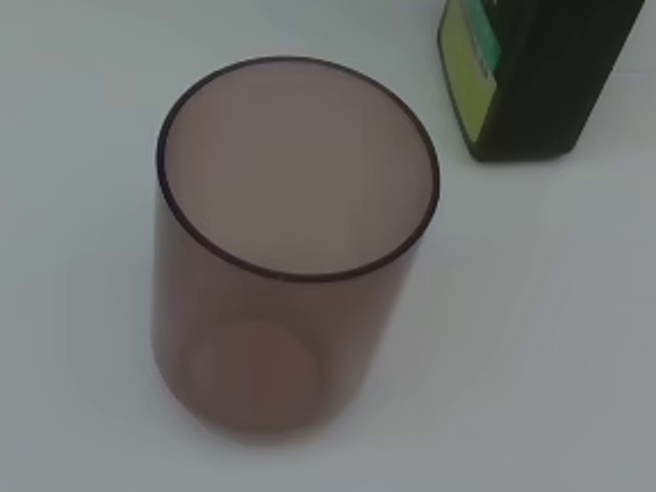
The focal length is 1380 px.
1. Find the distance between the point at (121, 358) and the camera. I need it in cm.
41.6 cm.
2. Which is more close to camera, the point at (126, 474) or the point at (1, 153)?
The point at (126, 474).
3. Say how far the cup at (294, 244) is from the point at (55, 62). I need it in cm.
13.6 cm.
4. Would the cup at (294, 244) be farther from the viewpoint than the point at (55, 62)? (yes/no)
No.
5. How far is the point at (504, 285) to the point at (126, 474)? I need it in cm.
13.9 cm.
